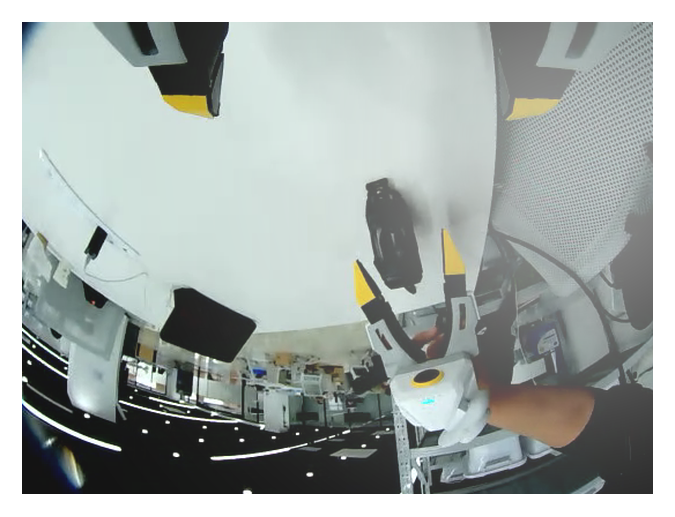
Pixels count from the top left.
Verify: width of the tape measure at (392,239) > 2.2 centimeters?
yes
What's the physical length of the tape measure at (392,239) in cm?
11.6
